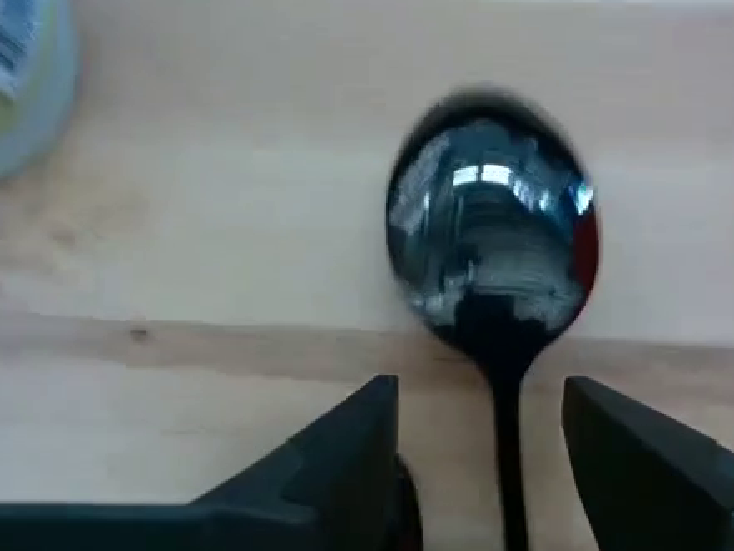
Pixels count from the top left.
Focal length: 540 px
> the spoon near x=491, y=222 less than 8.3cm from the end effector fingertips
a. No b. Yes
b
